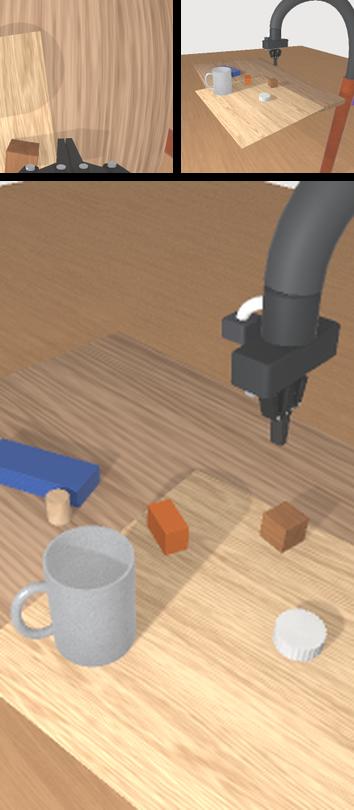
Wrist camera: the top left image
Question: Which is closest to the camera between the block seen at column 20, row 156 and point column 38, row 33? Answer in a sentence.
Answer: For the block seen at column 20, row 156 versus point column 38, row 33, closer to the camera is the block seen at column 20, row 156.

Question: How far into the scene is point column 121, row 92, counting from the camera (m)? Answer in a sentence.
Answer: Measured from the camera, point column 121, row 92 is 0.236 metres away.

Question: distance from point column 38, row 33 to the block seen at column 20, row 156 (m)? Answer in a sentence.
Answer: As the crow flies, point column 38, row 33 to the block seen at column 20, row 156 is 0.153 metres.

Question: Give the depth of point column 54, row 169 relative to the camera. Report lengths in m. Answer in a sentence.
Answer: In camera coordinates, point column 54, row 169 has a depth of 0.072 metres.

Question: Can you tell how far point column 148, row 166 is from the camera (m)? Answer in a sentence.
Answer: Point column 148, row 166 is at a depth of 0.267 metres.

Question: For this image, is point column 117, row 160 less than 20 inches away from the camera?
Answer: Yep.

